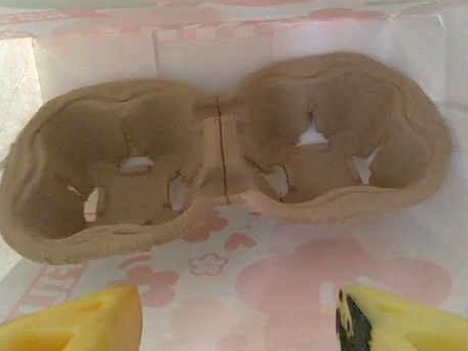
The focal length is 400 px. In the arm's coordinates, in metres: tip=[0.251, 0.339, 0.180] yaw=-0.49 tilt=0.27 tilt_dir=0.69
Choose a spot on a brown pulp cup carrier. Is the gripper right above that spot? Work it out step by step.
Brown pulp cup carrier: at (167, 131)
Where the gripper would land: (209, 155)
Error right in the picture ≈ -0.026 m
Error up in the picture ≈ 0.015 m
Picture right, in the arm's axes = (cos(yaw), sin(yaw)) = (cos(-0.49), sin(-0.49)) = (0.882, -0.471)
Picture up, in the arm's axes = (-sin(yaw), cos(yaw)) = (0.471, 0.882)
Move = error right × picture right + error up × picture up = -0.026 × (0.882, -0.471) + 0.015 × (0.471, 0.882) = (-0.016, 0.025) m
Goal = tip + move = (0.251, 0.339) + (-0.016, 0.025) = (0.235, 0.364) m
Length of the move = √((-0.016)² + 0.025²) = 0.030 m
Lined up (within 0.02 m)? 0.030 ≥ 0.02, so no
